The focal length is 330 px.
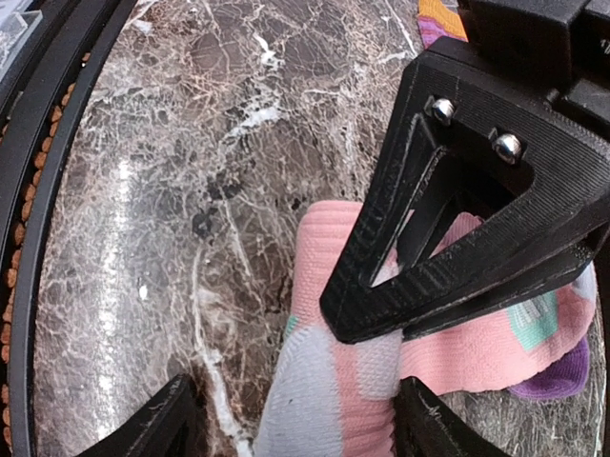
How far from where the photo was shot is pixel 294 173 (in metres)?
0.14

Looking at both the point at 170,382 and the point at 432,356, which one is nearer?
the point at 170,382

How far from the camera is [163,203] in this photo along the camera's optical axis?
116 mm

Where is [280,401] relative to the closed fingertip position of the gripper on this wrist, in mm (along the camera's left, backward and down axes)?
(5, 12, -4)

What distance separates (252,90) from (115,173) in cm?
7.4

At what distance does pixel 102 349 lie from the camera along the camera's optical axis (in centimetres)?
9.2

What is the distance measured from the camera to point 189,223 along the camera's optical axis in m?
0.12

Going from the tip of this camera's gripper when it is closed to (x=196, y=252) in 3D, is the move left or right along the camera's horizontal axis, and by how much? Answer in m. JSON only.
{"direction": "left", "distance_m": 0.036}

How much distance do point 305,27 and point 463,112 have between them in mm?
149

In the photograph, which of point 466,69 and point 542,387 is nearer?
point 466,69

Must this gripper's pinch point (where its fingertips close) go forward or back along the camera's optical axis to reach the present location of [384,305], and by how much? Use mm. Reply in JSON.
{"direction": "back", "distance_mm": 18}

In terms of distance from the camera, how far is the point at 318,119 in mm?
150

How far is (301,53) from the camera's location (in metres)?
0.17

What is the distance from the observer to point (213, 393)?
0.10 meters

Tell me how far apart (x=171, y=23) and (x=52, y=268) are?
14.2 centimetres

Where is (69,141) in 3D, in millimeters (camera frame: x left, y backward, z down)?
(96, -112, -37)

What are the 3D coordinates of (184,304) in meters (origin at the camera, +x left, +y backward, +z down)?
(0.038, -0.106, 0.026)

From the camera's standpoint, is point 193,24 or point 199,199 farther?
point 193,24

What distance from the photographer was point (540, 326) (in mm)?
105

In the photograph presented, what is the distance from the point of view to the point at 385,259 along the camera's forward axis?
85 mm

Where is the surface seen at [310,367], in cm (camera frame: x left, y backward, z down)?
(-0.4, -8.3, 3.8)

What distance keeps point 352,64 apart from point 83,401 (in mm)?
208

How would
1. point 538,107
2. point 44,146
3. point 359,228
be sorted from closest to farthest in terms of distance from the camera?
1. point 538,107
2. point 359,228
3. point 44,146

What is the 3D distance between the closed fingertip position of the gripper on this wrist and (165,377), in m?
0.04

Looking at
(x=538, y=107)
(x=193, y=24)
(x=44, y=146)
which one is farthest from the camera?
(x=193, y=24)

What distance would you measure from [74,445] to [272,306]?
0.296 feet
